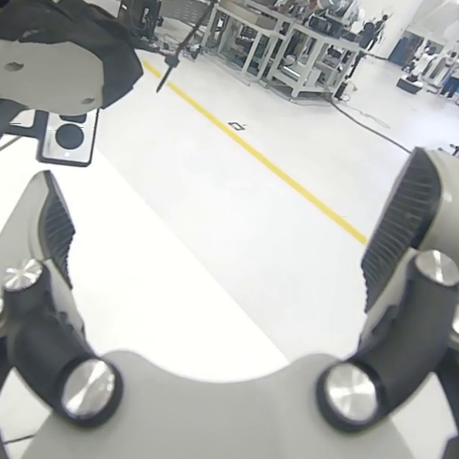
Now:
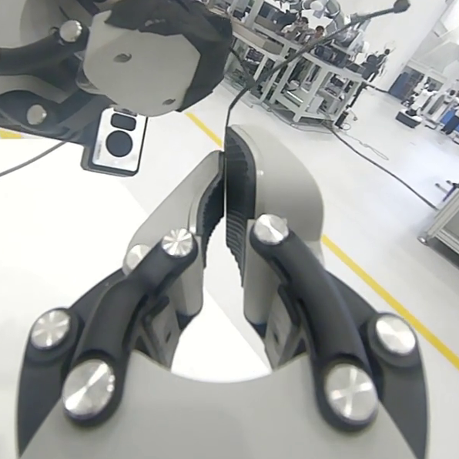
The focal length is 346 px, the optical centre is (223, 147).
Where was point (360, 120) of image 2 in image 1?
[359, 90]
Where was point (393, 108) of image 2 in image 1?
[393, 76]
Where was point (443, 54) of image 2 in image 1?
[443, 15]
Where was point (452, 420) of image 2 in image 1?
hidden
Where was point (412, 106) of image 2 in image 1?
[413, 72]
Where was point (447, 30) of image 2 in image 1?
out of view
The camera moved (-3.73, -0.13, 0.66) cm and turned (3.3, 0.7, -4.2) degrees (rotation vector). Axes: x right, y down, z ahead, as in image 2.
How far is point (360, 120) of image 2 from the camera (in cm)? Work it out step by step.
Match in image 1: (359, 90)
Lens distortion: small
With the camera's turn undone = (359, 90) rotated by (-3.3, -0.7, 4.2) degrees = (356, 120)
Parallax in x = 356 - 360 = -4 px, too small to triangulate
Estimated depth ≈ 546.3 cm
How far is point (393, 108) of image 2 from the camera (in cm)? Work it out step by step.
Match in image 1: (393, 76)
Lens distortion: small
With the camera's turn undone = (393, 76) rotated by (-3.3, -0.7, 4.2) degrees = (390, 109)
Parallax in x = 390 - 393 = -3 px, too small to triangulate
Estimated depth ≈ 670.4 cm
